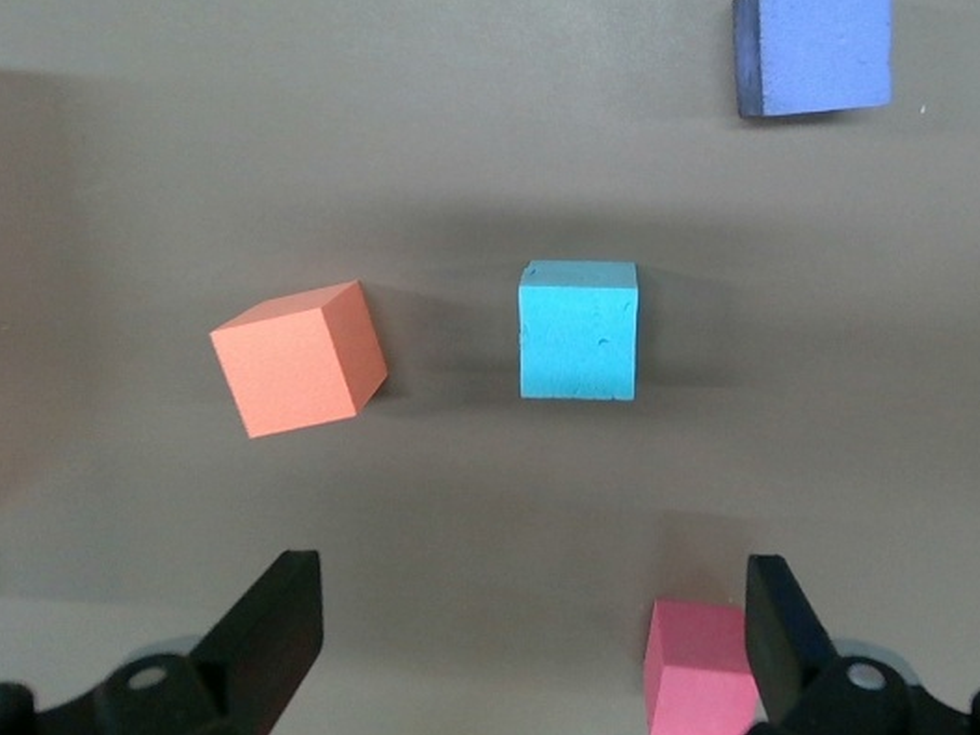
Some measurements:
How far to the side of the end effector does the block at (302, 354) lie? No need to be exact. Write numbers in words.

One hundred thirty millimetres to the left.

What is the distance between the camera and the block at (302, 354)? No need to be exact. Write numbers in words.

Three hundred sixty millimetres.

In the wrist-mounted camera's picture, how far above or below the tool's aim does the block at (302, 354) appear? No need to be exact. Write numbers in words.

Seventeen millimetres up.

